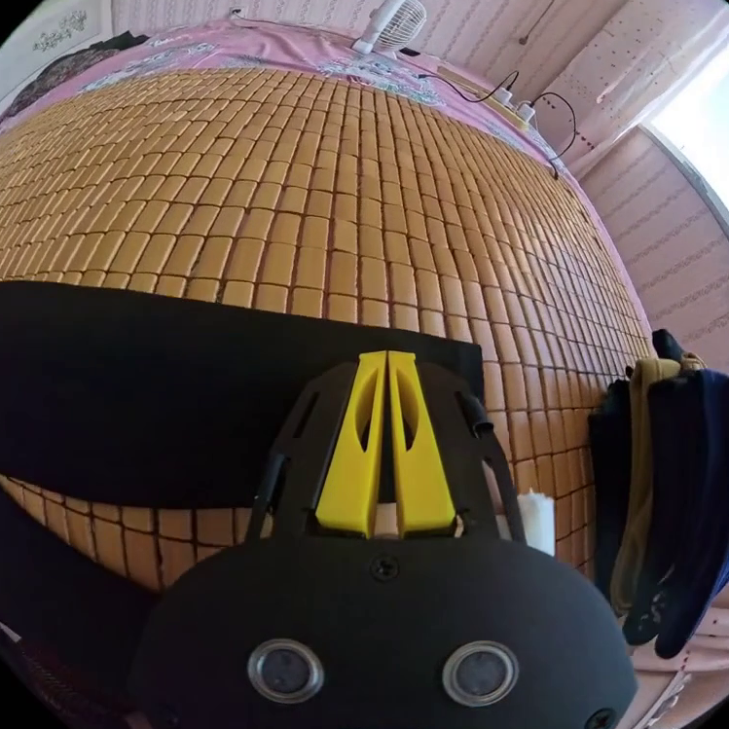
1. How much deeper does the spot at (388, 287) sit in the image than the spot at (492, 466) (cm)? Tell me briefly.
Approximately 12.1 centimetres.
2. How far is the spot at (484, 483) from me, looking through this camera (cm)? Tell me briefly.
About 6.3 centimetres.
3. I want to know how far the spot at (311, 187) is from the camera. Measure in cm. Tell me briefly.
20.4 centimetres, roughly.
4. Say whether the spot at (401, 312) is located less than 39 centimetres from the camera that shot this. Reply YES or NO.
YES
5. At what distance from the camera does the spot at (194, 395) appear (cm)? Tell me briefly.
12.6 centimetres or so.
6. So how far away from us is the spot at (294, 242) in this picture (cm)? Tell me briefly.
I'd estimate 17.9 centimetres.
